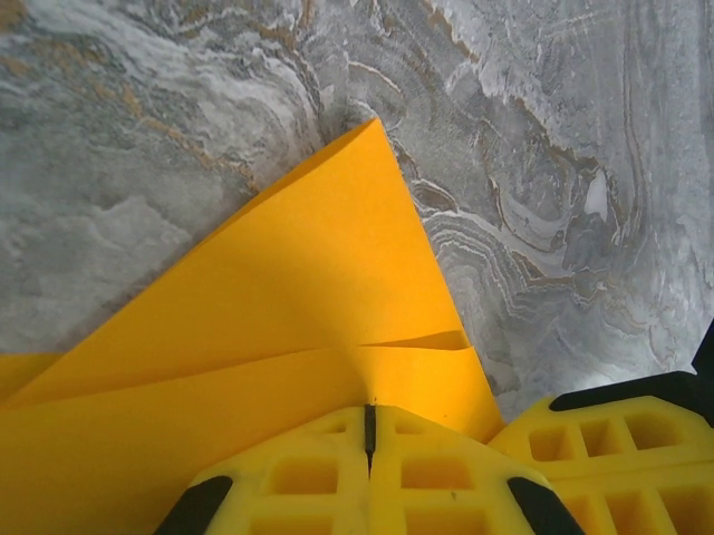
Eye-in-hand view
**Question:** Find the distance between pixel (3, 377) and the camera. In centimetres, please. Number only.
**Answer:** 5.3

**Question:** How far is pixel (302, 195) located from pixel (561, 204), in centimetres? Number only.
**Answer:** 10.4

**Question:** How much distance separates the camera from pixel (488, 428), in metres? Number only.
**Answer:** 0.124

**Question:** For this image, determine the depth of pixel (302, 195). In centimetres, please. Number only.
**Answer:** 7.4

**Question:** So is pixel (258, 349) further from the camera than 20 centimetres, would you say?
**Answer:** No

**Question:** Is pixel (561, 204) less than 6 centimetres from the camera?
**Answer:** No

